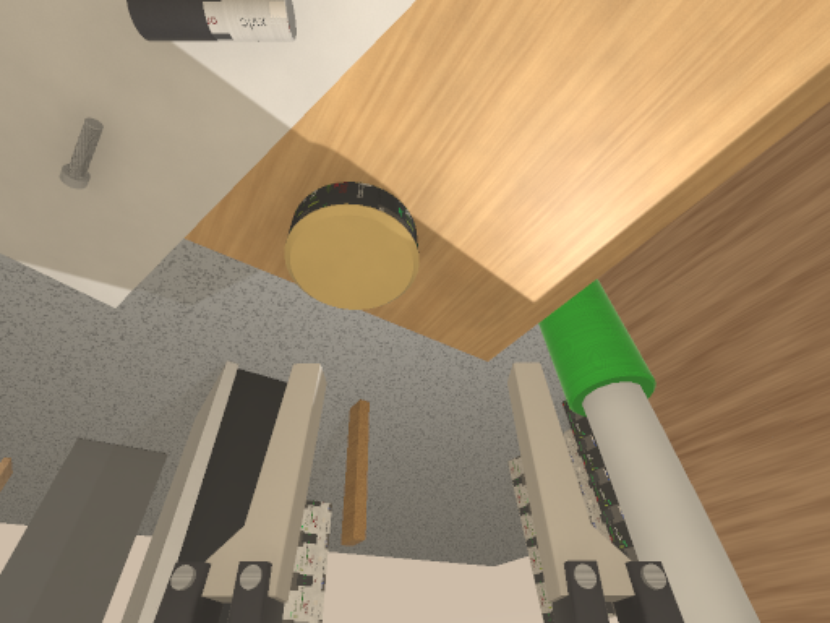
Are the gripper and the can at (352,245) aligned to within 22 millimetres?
No
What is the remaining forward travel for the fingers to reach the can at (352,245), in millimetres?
Still 114 millimetres.
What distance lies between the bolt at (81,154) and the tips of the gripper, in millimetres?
224 millimetres away.
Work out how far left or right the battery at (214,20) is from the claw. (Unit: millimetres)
Should be 85 millimetres to the left.
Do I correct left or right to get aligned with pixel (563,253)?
Should be right.
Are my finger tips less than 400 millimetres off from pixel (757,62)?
Yes
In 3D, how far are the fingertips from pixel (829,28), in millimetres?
Approximately 273 millimetres.
